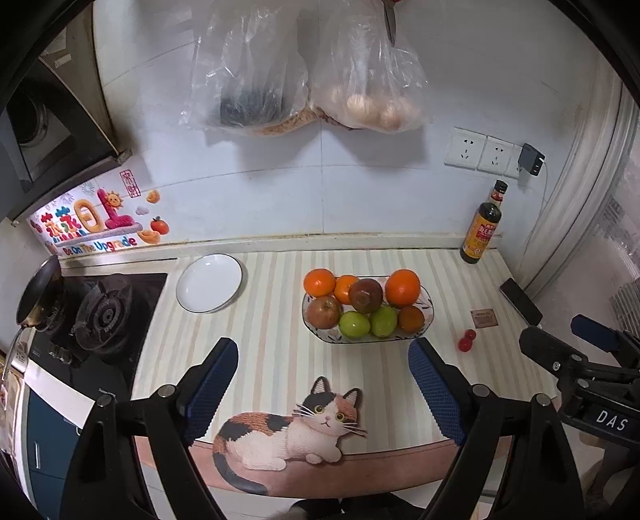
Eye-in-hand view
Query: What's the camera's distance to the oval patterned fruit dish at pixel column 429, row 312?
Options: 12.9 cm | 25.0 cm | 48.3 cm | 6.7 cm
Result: 48.3 cm
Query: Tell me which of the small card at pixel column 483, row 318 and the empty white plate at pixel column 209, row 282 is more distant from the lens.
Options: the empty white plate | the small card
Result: the empty white plate
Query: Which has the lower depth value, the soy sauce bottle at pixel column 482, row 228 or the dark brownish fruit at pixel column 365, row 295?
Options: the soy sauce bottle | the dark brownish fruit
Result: the dark brownish fruit
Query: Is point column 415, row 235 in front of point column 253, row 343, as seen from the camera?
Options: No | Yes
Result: No
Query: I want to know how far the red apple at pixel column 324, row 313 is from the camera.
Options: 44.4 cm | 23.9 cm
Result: 44.4 cm
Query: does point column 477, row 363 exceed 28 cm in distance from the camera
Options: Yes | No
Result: Yes
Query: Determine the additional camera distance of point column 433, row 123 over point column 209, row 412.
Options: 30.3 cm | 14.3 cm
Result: 30.3 cm
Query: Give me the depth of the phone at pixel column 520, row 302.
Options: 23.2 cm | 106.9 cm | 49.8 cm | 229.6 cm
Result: 49.8 cm
